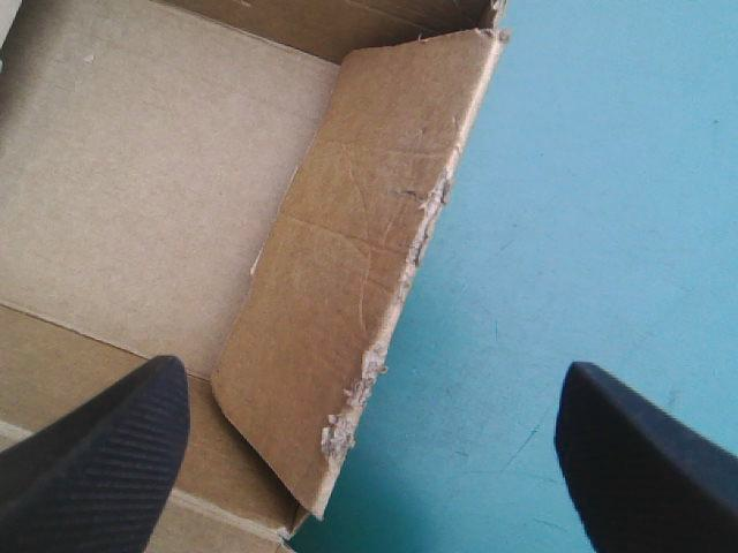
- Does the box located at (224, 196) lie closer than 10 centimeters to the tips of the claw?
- Nope.
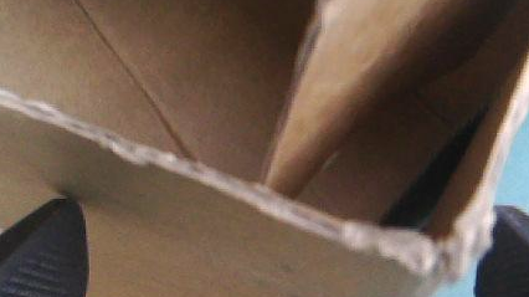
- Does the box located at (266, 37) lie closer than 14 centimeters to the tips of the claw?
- Nope.
